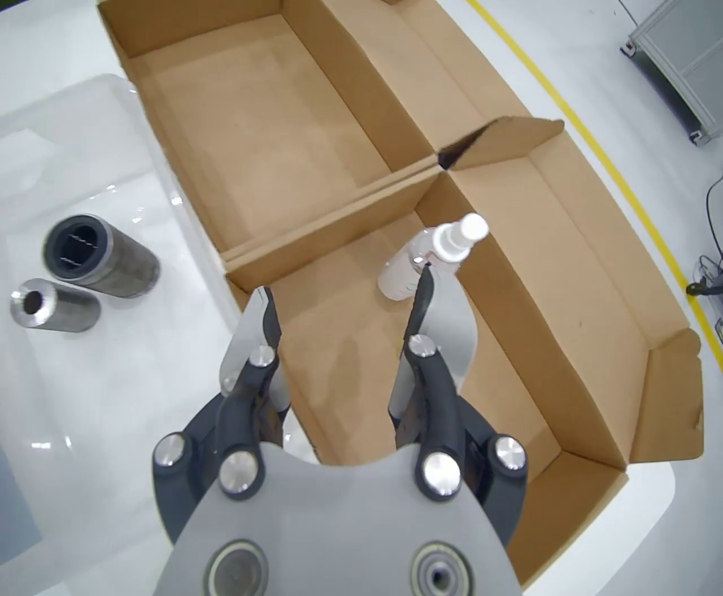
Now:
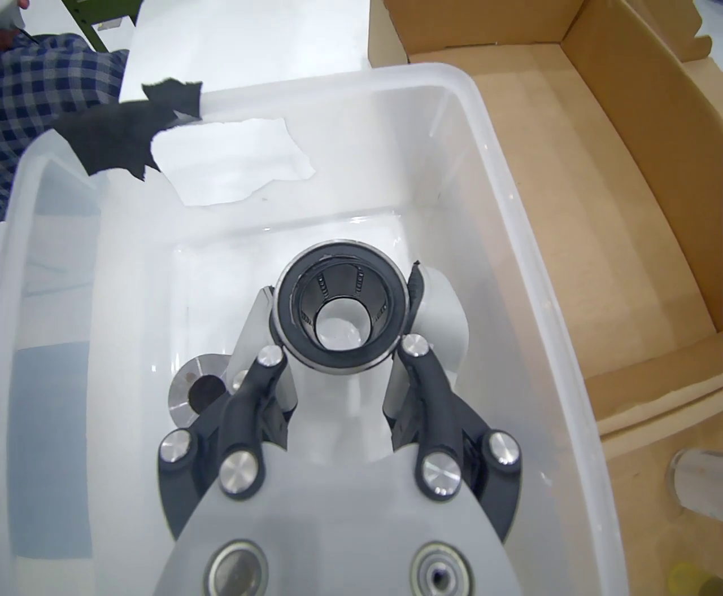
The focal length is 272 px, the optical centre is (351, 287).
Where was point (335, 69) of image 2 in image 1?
[100, 72]
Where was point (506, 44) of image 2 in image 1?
[235, 23]
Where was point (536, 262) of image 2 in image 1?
[162, 166]
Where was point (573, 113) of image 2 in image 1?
[289, 68]
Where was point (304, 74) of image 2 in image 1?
[77, 82]
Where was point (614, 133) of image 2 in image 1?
[322, 76]
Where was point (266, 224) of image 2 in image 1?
[64, 200]
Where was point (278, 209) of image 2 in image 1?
[65, 186]
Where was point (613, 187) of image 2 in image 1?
[320, 115]
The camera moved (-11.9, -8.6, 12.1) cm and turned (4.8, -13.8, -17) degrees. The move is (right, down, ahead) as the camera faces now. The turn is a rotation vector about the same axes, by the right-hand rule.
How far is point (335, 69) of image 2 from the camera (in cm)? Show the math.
Same point in image 1: (100, 72)
Lens distortion: too large to triangulate
Depth ≈ 24.7 cm
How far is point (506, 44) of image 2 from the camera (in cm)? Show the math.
Same point in image 1: (235, 23)
Lens distortion: too large to triangulate
Depth ≈ 25.0 cm
